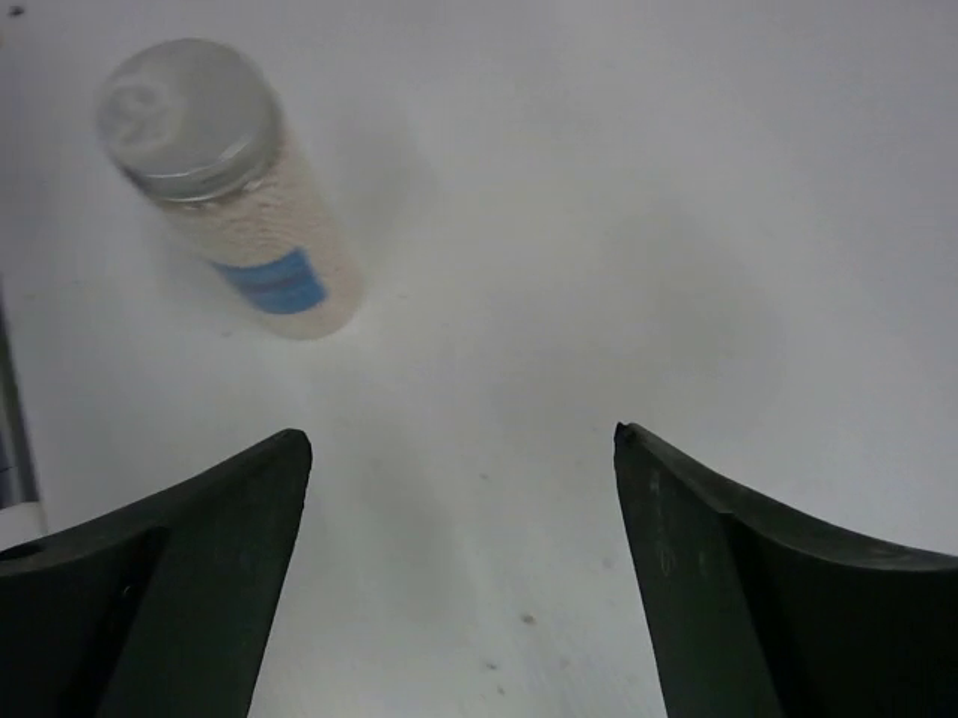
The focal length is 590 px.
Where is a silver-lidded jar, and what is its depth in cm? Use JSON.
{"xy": [190, 126], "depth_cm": 19.0}
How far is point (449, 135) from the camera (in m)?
0.364
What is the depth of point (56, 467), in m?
0.308
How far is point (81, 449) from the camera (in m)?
0.310
